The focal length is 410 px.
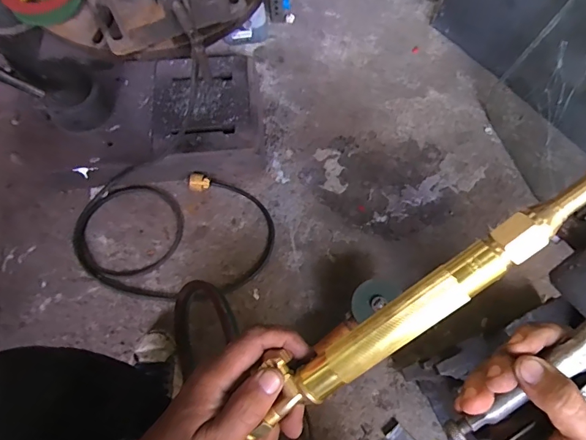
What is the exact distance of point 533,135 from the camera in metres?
1.030

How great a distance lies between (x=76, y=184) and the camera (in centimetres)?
100.3

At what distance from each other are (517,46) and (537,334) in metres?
1.027

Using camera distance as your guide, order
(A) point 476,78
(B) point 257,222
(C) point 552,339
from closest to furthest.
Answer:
(C) point 552,339 → (B) point 257,222 → (A) point 476,78

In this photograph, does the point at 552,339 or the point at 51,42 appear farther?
the point at 51,42

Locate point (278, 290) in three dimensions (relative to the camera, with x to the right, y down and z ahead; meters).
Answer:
(-0.028, 0.154, 0.881)

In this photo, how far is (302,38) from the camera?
3.916 ft

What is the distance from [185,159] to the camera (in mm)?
941

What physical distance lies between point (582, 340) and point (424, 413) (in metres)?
0.595

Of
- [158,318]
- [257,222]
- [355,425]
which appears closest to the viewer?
[355,425]

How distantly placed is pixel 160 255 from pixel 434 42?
95.6 centimetres

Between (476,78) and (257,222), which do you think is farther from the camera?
(476,78)

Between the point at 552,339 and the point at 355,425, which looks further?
the point at 355,425

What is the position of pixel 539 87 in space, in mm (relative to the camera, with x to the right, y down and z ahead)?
(583, -309, 944)

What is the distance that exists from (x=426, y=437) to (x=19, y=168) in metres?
1.083

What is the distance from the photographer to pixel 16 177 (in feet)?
3.360

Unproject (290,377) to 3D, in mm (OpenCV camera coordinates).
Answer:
(-1, 110, 283)

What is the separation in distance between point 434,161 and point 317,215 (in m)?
0.329

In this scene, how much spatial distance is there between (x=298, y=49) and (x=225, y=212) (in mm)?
539

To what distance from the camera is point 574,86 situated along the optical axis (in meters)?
0.864

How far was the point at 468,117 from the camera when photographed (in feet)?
3.486

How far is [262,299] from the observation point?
34.32 inches

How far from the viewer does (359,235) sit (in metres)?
0.933
